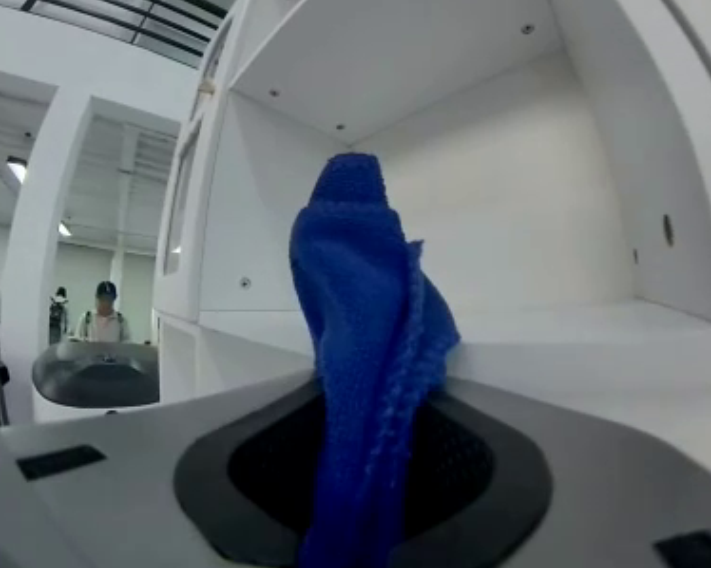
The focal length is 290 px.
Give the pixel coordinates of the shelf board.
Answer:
[658,318]

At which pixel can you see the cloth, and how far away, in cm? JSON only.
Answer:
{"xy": [354, 302], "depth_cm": 8.9}

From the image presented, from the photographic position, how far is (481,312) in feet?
1.086

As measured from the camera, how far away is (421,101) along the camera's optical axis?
1.198 ft

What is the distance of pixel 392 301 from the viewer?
0.287 ft

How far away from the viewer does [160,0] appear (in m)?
1.297

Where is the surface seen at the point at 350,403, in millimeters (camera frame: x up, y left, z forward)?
(-35, 2, 84)

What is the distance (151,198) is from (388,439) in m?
3.638

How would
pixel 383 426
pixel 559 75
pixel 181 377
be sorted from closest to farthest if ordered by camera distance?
pixel 383 426
pixel 559 75
pixel 181 377

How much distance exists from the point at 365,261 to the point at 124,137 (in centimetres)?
244.8

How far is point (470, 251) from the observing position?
1.117 feet

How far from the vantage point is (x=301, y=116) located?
40.5 cm

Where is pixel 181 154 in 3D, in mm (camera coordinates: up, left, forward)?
(240, 346, 479)

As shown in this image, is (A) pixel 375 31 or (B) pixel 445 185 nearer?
(A) pixel 375 31

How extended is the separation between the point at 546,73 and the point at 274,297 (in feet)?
1.495

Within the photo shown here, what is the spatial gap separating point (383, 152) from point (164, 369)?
570mm

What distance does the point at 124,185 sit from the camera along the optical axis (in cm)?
236.2

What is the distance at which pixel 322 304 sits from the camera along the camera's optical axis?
0.095 meters

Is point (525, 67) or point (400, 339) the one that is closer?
point (400, 339)
